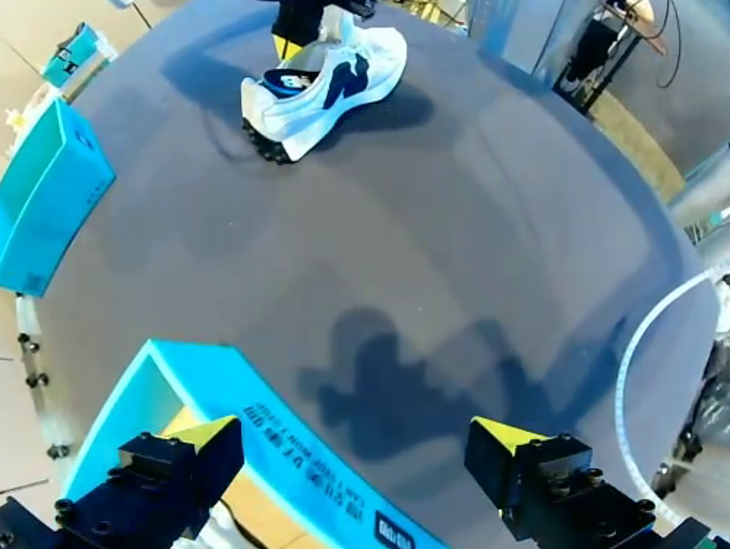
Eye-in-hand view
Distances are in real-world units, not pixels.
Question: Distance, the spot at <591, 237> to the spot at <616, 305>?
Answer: Approximately 0.097m.

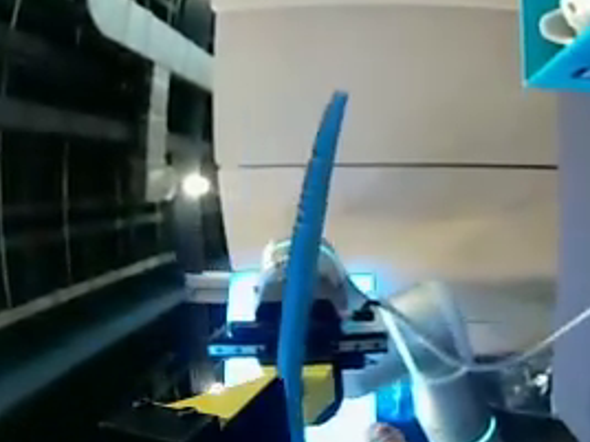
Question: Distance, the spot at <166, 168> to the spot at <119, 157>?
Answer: Approximately 1.011m.

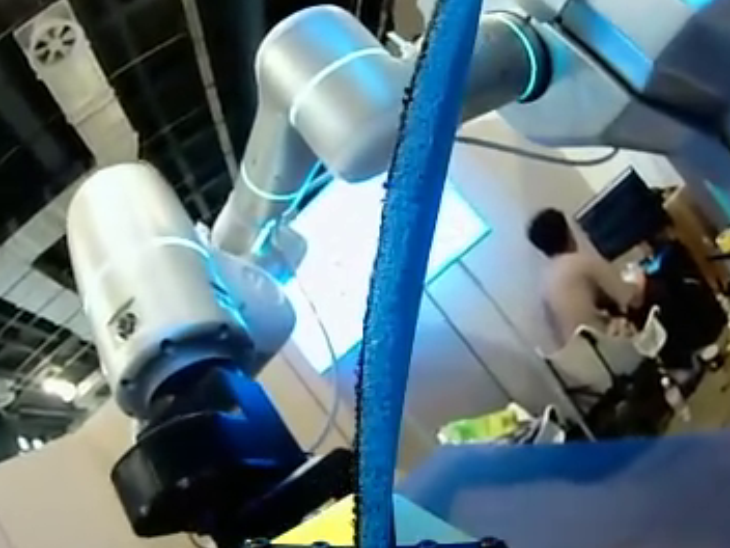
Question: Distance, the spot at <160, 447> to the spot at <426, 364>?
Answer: Approximately 2.039m.

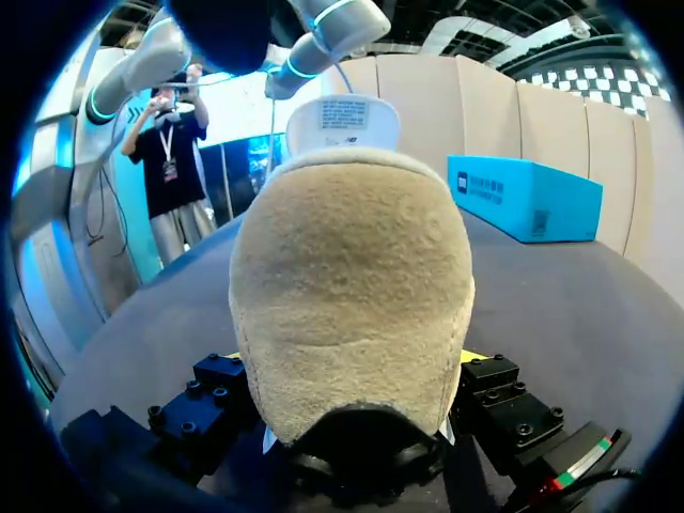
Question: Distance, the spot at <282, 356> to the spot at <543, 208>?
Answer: Approximately 0.426m.

